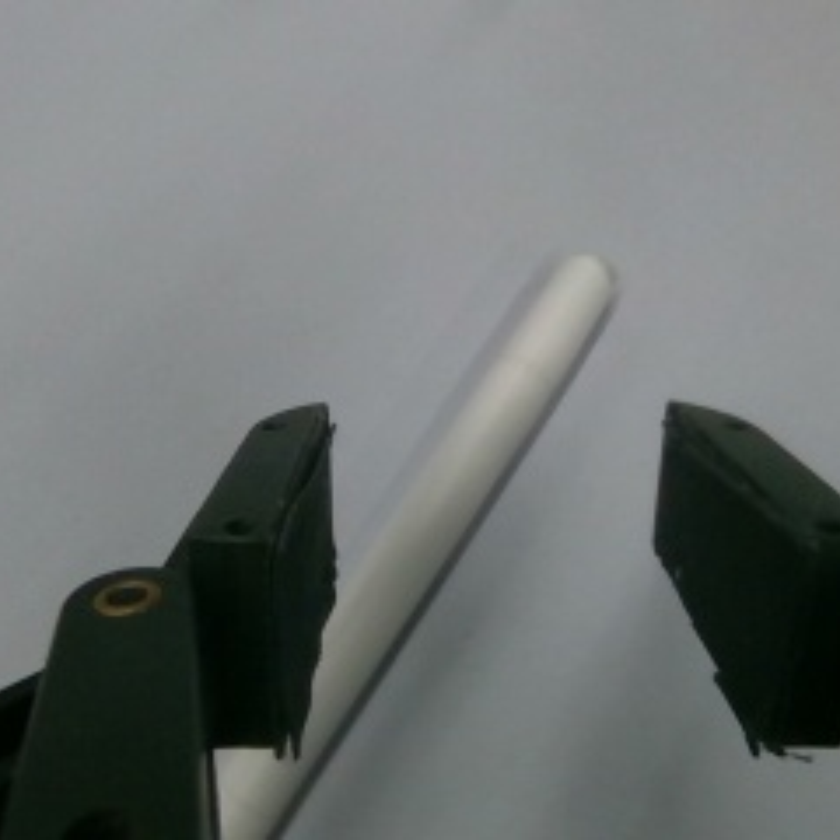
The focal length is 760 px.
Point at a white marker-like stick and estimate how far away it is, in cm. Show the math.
Location: (502, 414)
Opposite edges: (384, 529), (442, 568)
Size in pixels = sqrt((442 - 384)**2 + (568 - 529)**2) = 70 px
True size ~ 1.4 cm
Distance from the camera = focal length * true size / size in pixels = 760 * 1.4 / 70 = 15.2 cm
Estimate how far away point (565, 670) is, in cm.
13.9
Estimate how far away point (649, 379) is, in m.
0.157
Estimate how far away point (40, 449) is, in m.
0.163
